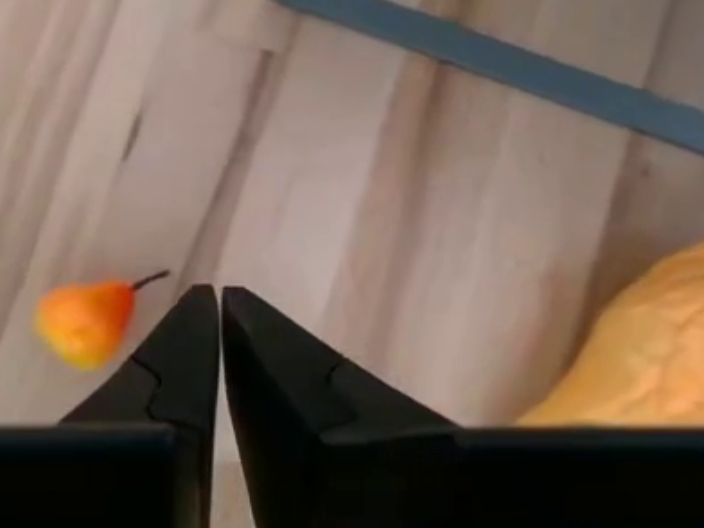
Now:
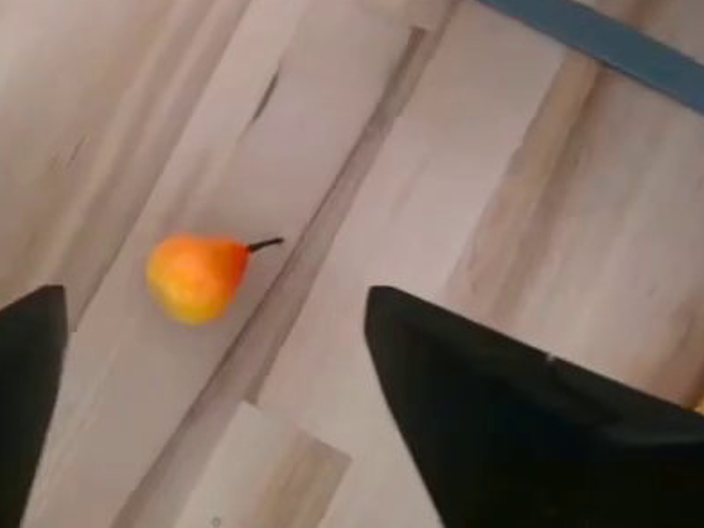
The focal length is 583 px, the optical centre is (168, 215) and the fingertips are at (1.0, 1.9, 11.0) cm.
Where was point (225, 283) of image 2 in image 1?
[112, 324]
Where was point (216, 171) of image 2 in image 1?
[95, 215]
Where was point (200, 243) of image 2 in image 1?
[81, 291]
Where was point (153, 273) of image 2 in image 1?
[40, 327]
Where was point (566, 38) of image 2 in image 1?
[404, 42]
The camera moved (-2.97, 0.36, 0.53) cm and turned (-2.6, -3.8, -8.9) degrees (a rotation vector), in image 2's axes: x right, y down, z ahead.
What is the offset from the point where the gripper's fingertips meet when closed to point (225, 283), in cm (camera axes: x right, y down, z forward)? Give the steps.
Same point in image 1: (112, 324)
Lens distortion: small
Corrected for the turn = (112, 324) rotated by (2.6, 3.8, 8.9) degrees = (137, 290)
Disparity in x = 137 - 225 = -88 px
Pixels from centre = 137 - 168 = -31 px
Depth = (focal length × move right - pixels from centre × move ahead) / disparity = (583 × (-2.97) - (-31) × 0.53) / (-88) = (-1731.51 - (-16.43)) / (-88) = -1715.08 / (-88) = 19.5 cm
Right of the camera = (x - centre x) × depth / focal length = (225 - 168) × 19.5 / 583 = 1.9 cm
Down from the camera = (y - centre y) × depth / focal length = (283 - 215) × 19.5 / 583 = 2.3 cm
Offset = (right, down, depth) - fingertips = (1.9, 2.3, 19.5) - (1.0, 1.9, 11.0) = (0.9, 0.4, 8.5) cm
If I closed now, would that point be between the fingertips? no
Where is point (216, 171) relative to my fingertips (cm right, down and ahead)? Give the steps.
Same point in image 1: (95, 215)
Lens distortion: small
Corrected for the turn = (95, 215) rotated by (2.6, 3.8, 8.9) degrees = (137, 180)
Disparity in x = 137 - 216 = -79 px
Pixels from centre = 137 - 168 = -31 px
Depth = (focal length × move right - pixels from centre × move ahead) / disparity = (583 × (-2.97) - (-31) × 0.53) / (-79) = (-1731.51 - (-16.43)) / (-79) = -1715.08 / (-79) = 21.7 cm
Right of the camera = (x - centre x) × depth / focal length = (216 - 168) × 21.7 / 583 = 1.8 cm
Down from the camera = (y - centre y) × depth / focal length = (171 - 215) × 21.7 / 583 = -1.6 cm
Offset = (right, down, depth) - fingertips = (1.8, -1.6, 21.7) - (1.0, 1.9, 11.0) = (0.8, -3.5, 10.7) cm
If I closed now, would that point be between the fingertips? no
